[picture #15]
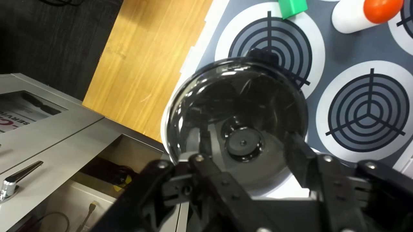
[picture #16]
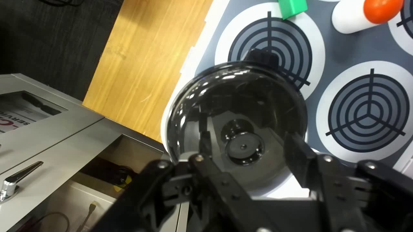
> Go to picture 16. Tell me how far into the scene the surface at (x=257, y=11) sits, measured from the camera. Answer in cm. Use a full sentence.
The surface at (x=257, y=11) lies at roughly 24.3 centimetres from the camera.
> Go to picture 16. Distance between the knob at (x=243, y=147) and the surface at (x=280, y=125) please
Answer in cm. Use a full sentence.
distance from the knob at (x=243, y=147) to the surface at (x=280, y=125) is roughly 3.3 centimetres
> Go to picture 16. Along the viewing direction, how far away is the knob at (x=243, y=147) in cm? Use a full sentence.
Looking through the camera, the knob at (x=243, y=147) is about 18.6 centimetres away.
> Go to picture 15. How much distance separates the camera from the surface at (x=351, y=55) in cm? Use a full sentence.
Along the camera's viewing axis, the surface at (x=351, y=55) is 25.3 centimetres out.
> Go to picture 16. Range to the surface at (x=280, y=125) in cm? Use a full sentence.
As far as I can tell, the surface at (x=280, y=125) is 18.6 centimetres from the camera.
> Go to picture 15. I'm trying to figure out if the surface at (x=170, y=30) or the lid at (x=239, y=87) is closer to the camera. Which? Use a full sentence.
Comparing the surface at (x=170, y=30) with the lid at (x=239, y=87), the nearer to the camera is the lid at (x=239, y=87).
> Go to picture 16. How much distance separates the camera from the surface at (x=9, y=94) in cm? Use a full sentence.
The surface at (x=9, y=94) sits 101.6 centimetres from the camera.
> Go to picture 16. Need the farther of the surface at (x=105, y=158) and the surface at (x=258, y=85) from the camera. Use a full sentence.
From the camera's viewpoint, the farther of the surface at (x=105, y=158) and the surface at (x=258, y=85) is the surface at (x=105, y=158).
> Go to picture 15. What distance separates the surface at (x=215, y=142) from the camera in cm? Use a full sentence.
From where the picture was taken, the surface at (x=215, y=142) is about 18.4 centimetres away.
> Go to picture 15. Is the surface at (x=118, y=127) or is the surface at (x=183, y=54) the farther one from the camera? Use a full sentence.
Between the surface at (x=183, y=54) and the surface at (x=118, y=127), the one that lies farther from the camera is the surface at (x=118, y=127).
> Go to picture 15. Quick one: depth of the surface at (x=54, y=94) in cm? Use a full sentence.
In camera coordinates, the surface at (x=54, y=94) has a depth of 115.2 centimetres.
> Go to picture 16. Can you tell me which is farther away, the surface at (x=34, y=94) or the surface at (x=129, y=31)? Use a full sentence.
When the surface at (x=34, y=94) and the surface at (x=129, y=31) are compared by camera distance, the farther is the surface at (x=34, y=94).
